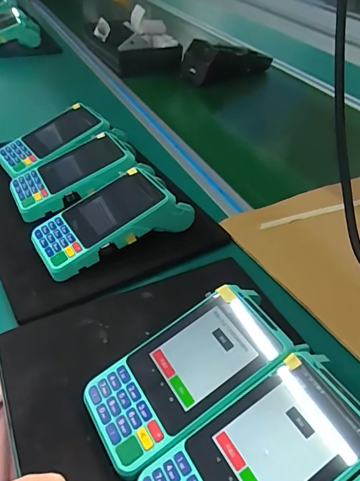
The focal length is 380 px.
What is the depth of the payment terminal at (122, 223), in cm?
42.3
